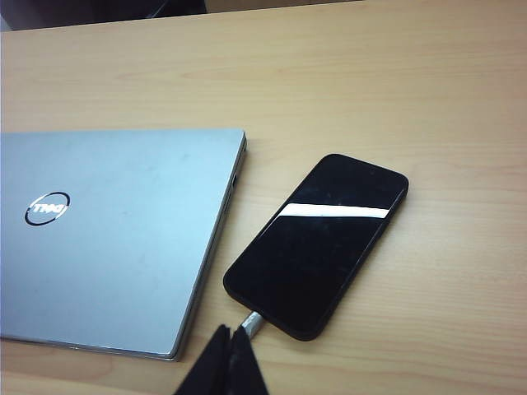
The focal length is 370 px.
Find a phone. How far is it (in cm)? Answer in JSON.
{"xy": [317, 243], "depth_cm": 28.1}
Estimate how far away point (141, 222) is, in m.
0.310
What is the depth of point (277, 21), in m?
0.612
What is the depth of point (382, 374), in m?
0.223
